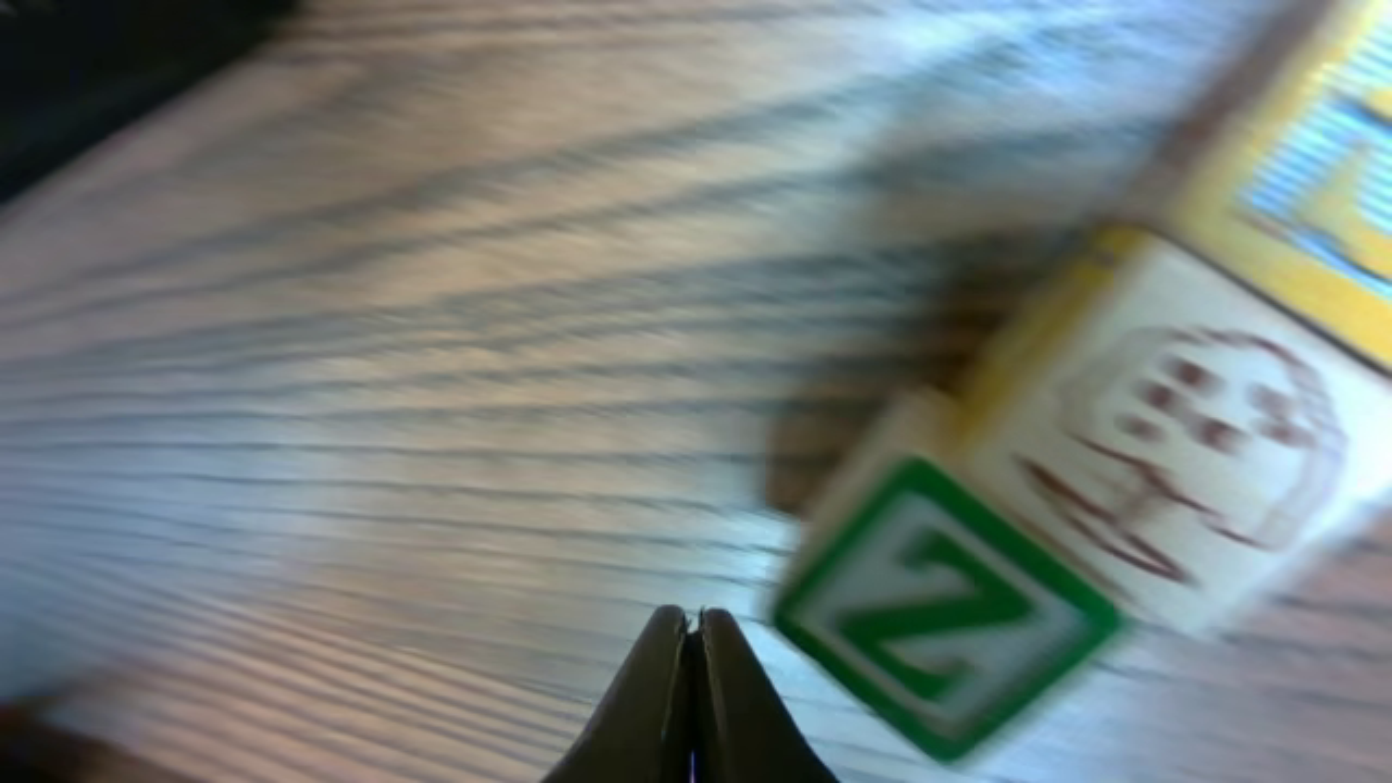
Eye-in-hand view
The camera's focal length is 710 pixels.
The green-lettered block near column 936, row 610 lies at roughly 7.9 cm from the camera.
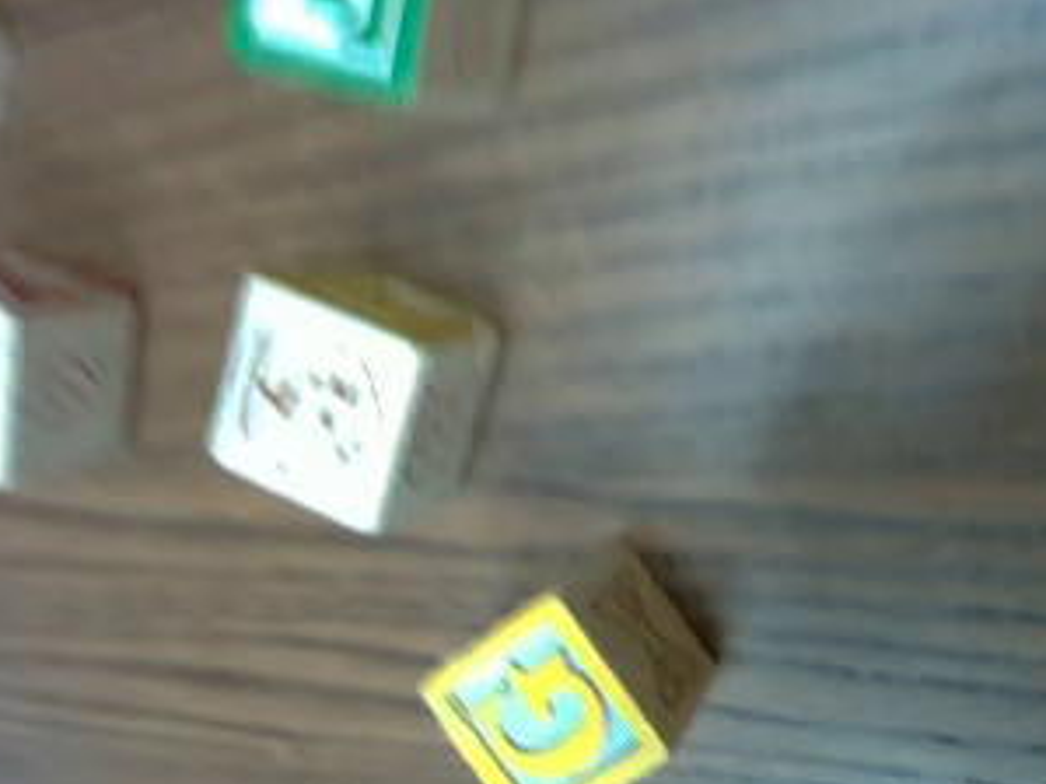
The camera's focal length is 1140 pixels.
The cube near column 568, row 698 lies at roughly 16.6 cm from the camera.
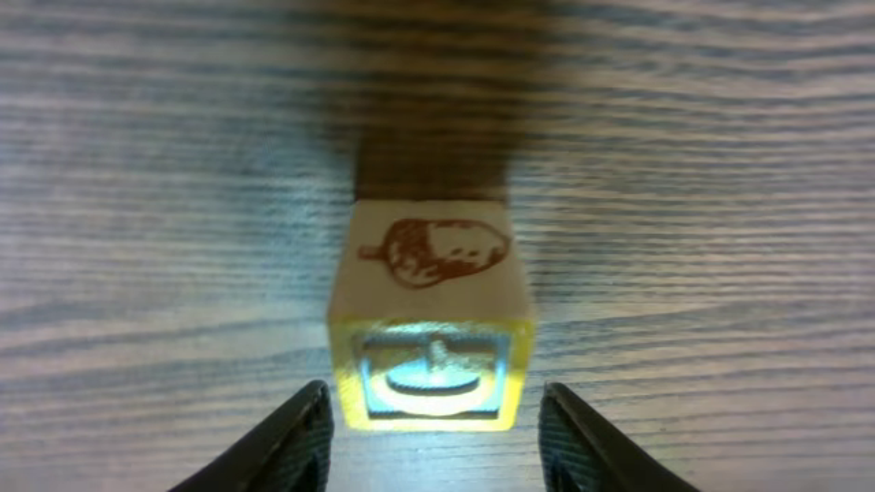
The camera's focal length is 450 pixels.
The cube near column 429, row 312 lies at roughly 7.0 cm from the camera.
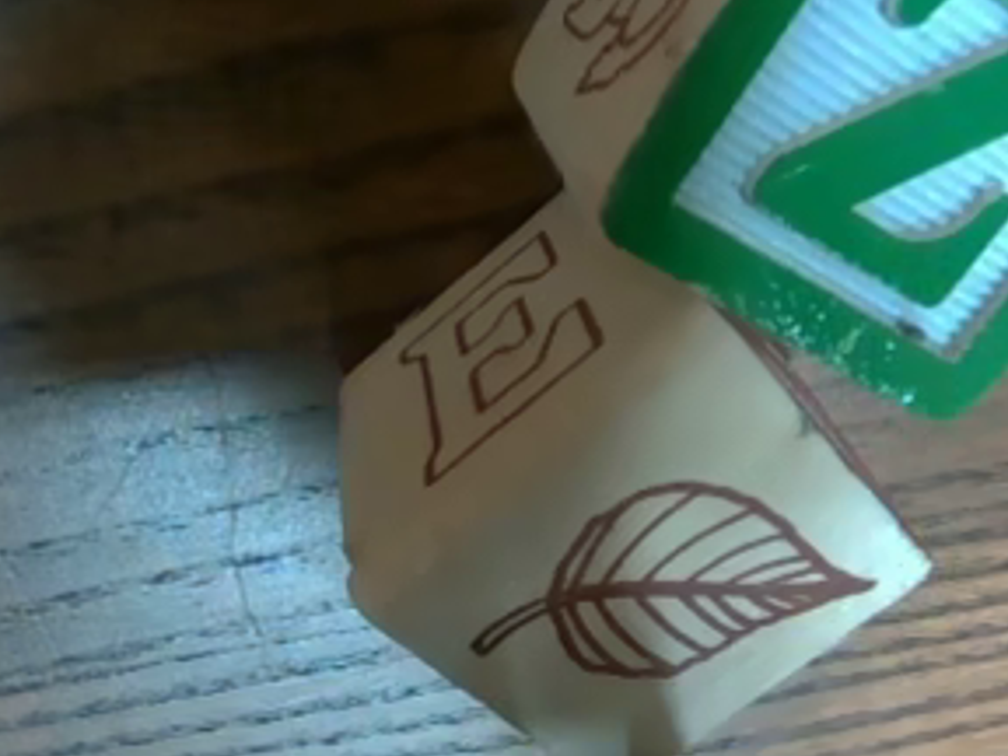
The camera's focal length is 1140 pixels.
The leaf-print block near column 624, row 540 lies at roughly 7.4 cm from the camera.
